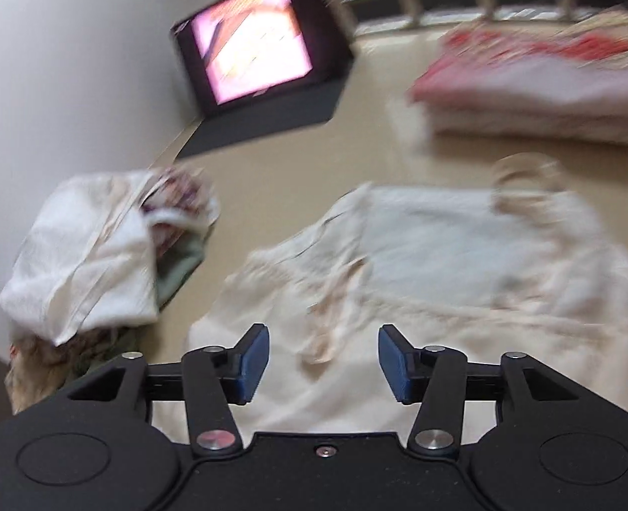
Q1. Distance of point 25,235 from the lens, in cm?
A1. 44.9 centimeters

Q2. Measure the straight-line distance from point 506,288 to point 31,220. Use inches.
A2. 24.4 inches

